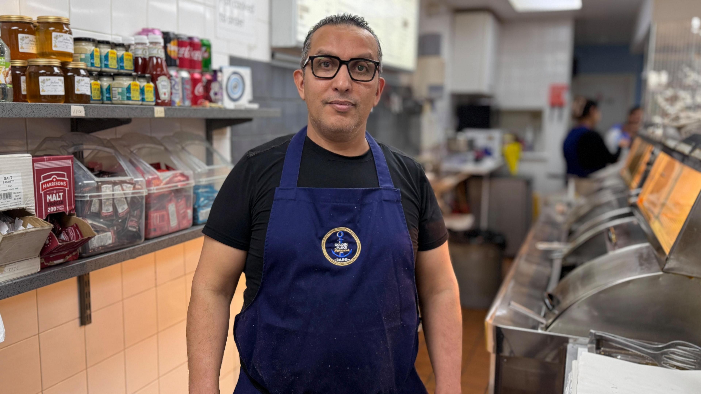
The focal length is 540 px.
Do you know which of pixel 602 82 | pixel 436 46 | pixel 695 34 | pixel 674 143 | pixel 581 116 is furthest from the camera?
pixel 602 82

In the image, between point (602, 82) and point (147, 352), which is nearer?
point (147, 352)

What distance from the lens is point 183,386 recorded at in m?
2.47

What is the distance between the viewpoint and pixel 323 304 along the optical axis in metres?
1.40

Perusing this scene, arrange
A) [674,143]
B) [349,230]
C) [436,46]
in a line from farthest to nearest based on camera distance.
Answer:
[436,46] → [674,143] → [349,230]

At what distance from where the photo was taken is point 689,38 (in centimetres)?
432

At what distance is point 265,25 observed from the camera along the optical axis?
9.65 ft

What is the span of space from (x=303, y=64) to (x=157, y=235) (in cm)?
85

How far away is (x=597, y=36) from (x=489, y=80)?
3.52 m

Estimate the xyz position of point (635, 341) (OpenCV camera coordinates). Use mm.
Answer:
(842, 427, 1610)

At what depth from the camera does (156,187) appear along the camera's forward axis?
1.90 metres

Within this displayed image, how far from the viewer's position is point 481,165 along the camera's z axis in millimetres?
6727

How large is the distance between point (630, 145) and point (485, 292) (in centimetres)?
181

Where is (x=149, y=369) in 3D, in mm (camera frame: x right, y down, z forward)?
(-833, 715, 2250)

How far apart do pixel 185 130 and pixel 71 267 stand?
38.8 inches

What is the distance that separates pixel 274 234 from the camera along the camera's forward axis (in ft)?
4.61

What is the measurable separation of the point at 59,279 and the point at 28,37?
0.67 meters

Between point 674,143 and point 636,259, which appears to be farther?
point 674,143

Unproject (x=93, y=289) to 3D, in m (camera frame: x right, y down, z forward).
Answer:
(-0.91, 0.33, 1.93)

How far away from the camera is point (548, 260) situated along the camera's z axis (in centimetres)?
293

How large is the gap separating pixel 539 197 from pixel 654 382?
6.09 metres

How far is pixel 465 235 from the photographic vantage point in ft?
16.4

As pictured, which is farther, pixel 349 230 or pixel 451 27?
pixel 451 27
